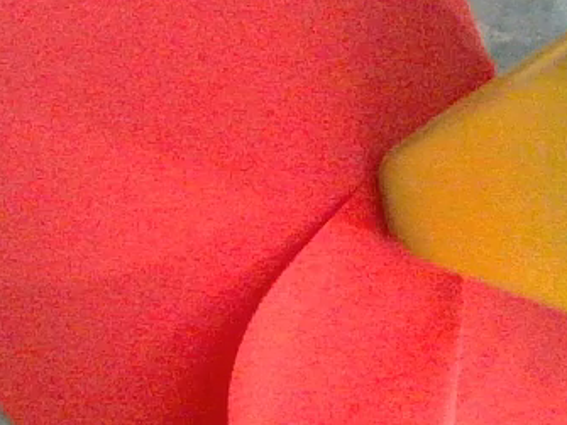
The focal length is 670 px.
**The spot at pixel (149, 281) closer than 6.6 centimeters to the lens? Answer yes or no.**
no

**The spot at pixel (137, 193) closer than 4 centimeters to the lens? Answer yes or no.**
no

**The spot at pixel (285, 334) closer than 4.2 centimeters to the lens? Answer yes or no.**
no

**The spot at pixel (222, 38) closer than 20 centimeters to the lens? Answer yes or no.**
yes

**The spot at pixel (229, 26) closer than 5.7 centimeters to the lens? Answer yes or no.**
no

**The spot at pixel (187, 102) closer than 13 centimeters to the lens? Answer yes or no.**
yes

